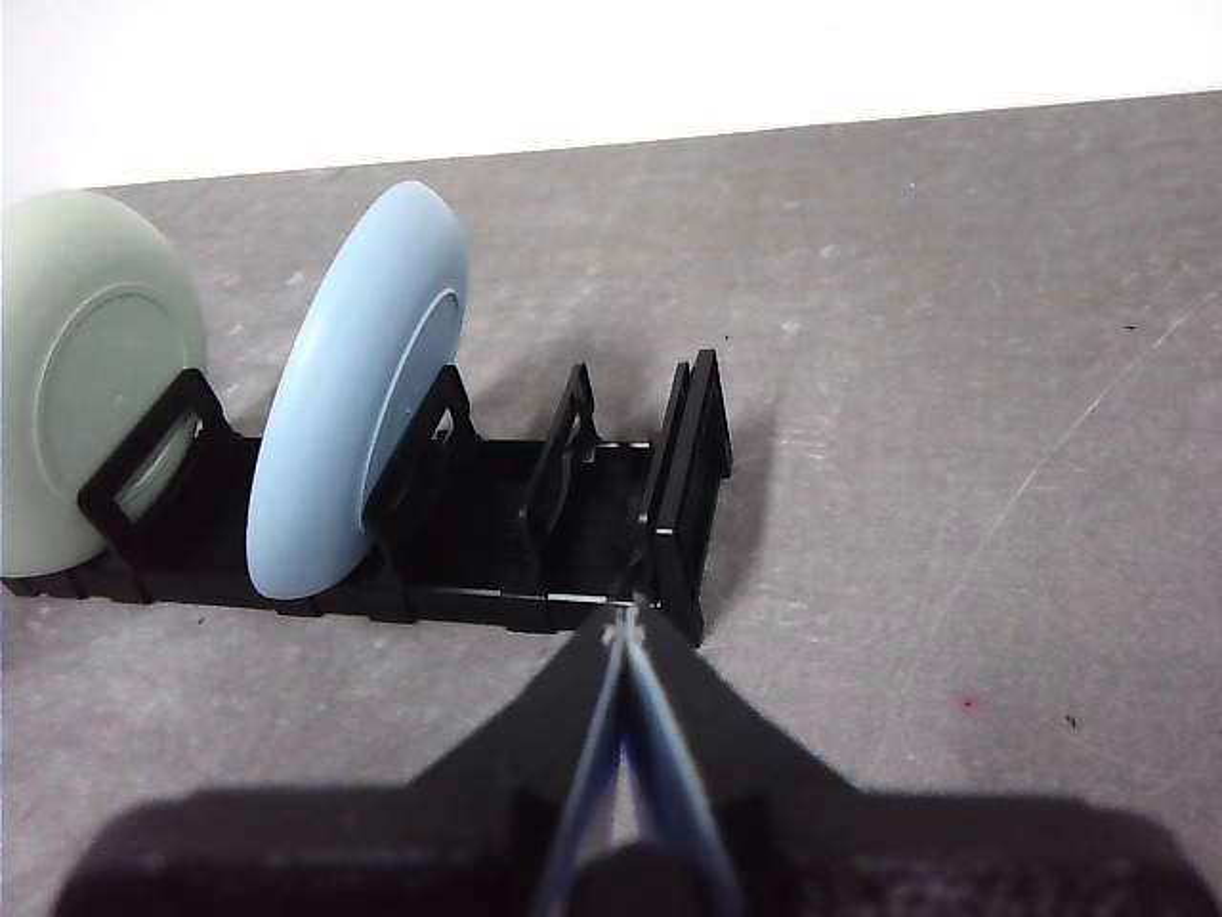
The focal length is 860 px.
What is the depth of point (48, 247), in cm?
38.1
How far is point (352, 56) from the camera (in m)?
0.776
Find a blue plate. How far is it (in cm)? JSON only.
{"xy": [354, 440], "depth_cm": 32.8}
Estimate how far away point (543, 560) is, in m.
0.388
